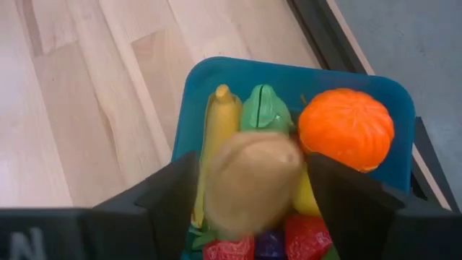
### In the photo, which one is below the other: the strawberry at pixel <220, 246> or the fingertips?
the strawberry at pixel <220, 246>

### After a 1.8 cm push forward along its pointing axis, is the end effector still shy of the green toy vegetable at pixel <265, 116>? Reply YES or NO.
YES

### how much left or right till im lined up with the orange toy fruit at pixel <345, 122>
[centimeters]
right: 5.0 cm

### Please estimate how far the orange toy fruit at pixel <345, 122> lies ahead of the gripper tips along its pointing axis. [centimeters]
approx. 2.0 cm

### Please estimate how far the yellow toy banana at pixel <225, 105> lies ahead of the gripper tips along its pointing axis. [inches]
approx. 1.9 in

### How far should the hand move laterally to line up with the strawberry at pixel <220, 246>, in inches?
left: 0.6 in

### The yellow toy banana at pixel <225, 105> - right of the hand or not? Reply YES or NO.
NO

